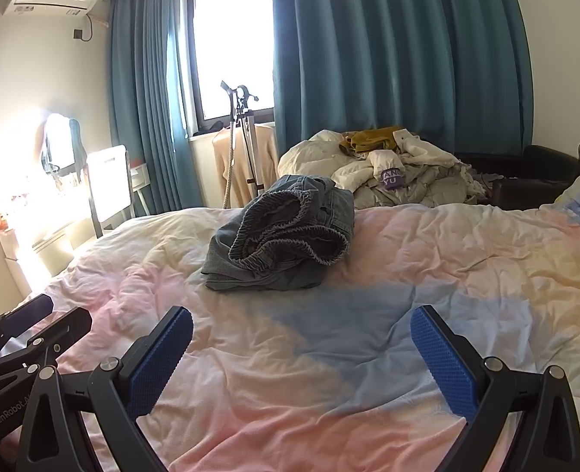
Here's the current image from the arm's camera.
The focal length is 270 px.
Which is closer: the spot at x=455, y=253, the spot at x=322, y=356? Tell me briefly.
Looks like the spot at x=322, y=356.

Guess how far the spot at x=278, y=70 is from the lens. No need to be exact. Answer in a sentence.
It's roughly 1322 mm from the lens.

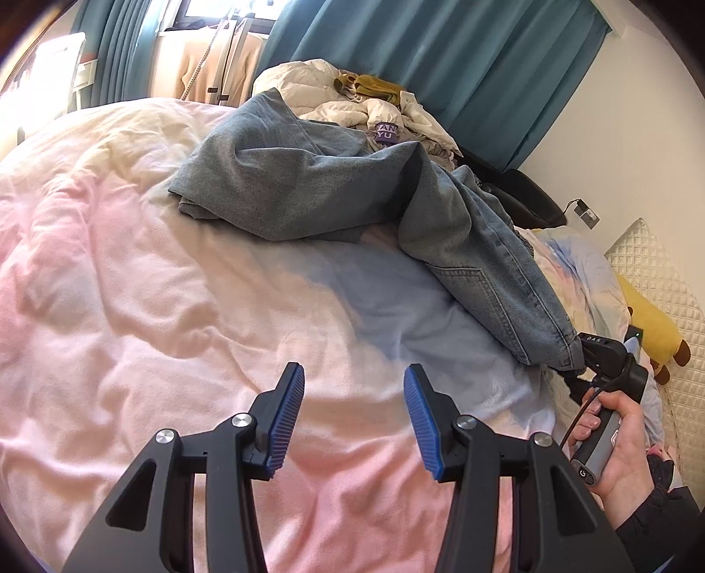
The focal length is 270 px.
Which is closer: the spot at x=486, y=294, the spot at x=172, y=308? Tell me briefly.
Looks like the spot at x=172, y=308.

Guess how far the spot at x=220, y=216 is from the lens. No need to be exact. Answer in a sentence.
It's roughly 222 mm from the lens.

